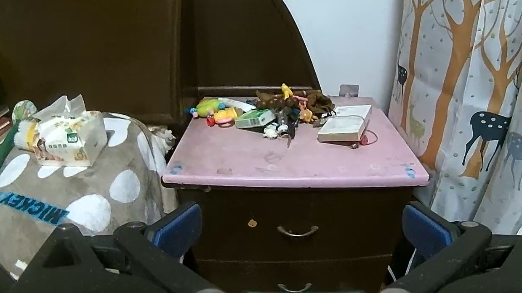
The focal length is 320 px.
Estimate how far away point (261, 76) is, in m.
0.821
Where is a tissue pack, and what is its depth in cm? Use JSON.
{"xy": [70, 138], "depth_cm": 43.0}
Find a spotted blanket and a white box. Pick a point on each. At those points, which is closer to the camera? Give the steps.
Spotted blanket: at (95, 185), depth ~ 42.3 cm
White box: at (344, 123), depth ~ 65.6 cm
Compare the depths: 42.3 < 65.6
Closer: spotted blanket
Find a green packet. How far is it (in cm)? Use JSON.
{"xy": [255, 117], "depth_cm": 63.7}
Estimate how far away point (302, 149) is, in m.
0.610
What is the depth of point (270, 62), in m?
0.805
